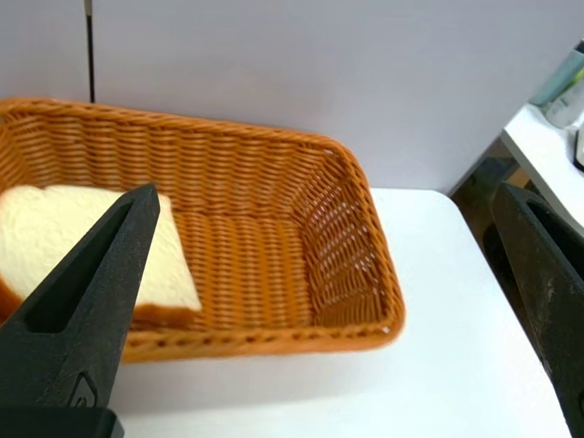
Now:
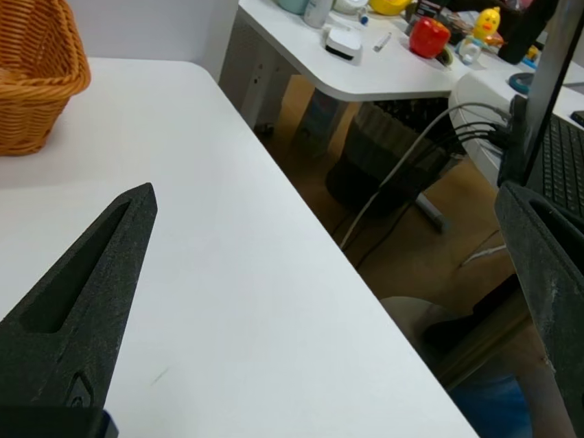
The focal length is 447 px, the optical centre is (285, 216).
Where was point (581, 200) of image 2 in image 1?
out of view
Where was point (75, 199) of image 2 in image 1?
[350, 423]
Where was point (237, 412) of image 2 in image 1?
out of view
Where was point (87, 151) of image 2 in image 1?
hidden
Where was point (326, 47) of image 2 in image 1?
[574, 162]
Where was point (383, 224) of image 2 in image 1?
hidden
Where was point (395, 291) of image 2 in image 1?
hidden
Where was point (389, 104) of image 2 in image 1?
out of view
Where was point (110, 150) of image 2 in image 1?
hidden
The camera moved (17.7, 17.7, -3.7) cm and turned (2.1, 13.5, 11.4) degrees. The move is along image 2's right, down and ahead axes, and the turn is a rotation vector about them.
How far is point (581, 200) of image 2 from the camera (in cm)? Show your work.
Same point in image 1: out of view, so can't triangulate
Depth by eye ≈ 57.8 cm
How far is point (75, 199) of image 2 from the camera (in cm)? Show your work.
Same point in image 1: (350, 423)
Lens distortion: small
Corrected for the turn = (350, 423) rotated by (-2.1, -13.5, -11.4) degrees = (286, 433)
Disparity in y = 433 - 199 = 234 px
Pixels from centre = 433 - 216 = 217 px
Depth = (focal length · move down - pixels from centre · move ahead) / disparity = (447 · 17.7 - 217 · (-3.7)) / 234 = (7911.9 - (-802.9)) / 234 = 8714.8 / 234 = 37.2 cm
